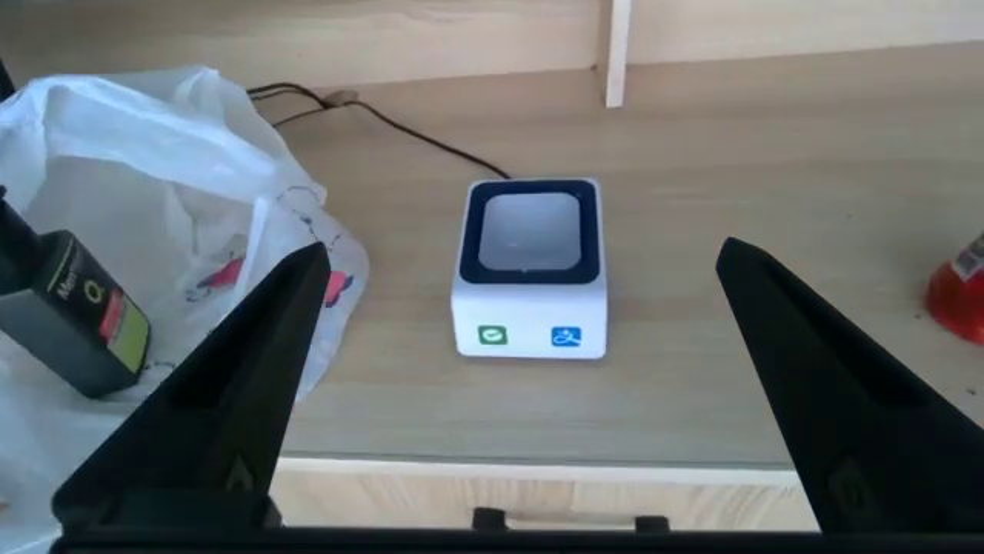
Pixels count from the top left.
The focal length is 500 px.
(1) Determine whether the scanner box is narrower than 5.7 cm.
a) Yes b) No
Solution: b
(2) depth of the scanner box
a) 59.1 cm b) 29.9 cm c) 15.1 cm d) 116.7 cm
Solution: b
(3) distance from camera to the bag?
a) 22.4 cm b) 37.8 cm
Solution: b
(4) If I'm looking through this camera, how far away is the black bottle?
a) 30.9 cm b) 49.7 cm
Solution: a
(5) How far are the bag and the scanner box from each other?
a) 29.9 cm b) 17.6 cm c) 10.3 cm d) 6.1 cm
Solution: a
